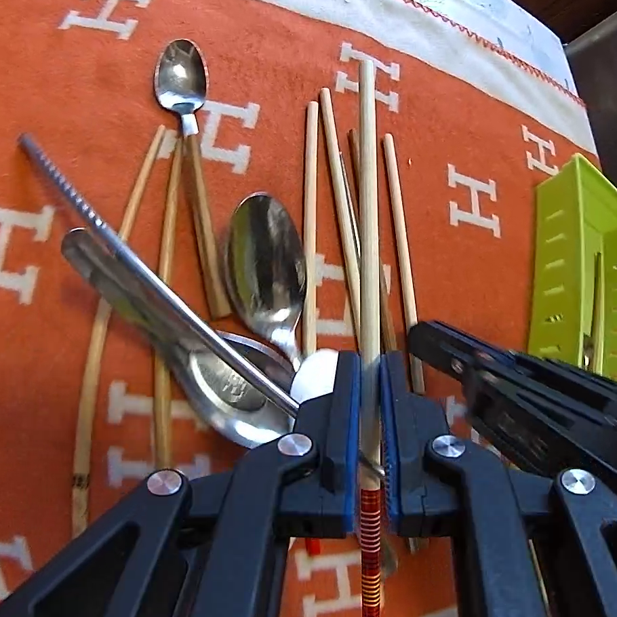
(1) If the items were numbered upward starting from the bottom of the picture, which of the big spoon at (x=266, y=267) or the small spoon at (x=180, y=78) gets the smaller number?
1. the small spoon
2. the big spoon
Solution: 2.
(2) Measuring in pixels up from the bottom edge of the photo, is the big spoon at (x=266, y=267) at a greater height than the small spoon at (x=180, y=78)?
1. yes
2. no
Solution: 2.
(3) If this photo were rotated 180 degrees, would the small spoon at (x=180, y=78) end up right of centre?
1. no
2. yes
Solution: 2.
